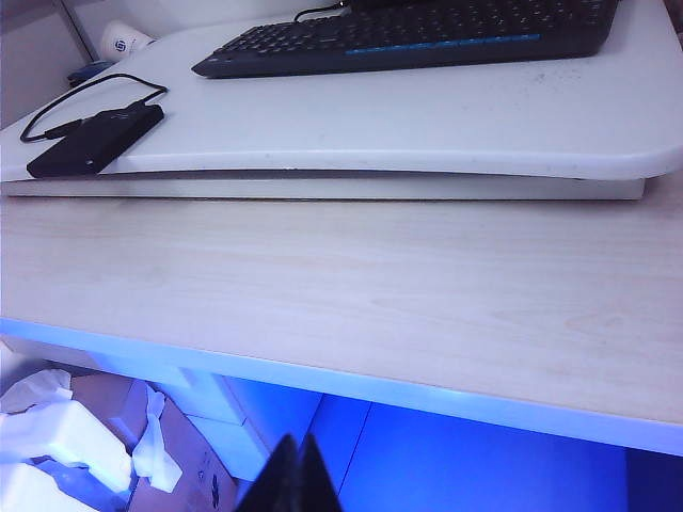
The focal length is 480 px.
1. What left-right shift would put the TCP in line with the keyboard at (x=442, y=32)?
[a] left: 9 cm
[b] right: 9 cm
[b]
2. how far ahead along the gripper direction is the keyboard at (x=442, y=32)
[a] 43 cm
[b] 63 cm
[a]
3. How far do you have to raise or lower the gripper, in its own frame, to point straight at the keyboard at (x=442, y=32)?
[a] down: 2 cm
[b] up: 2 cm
[b]
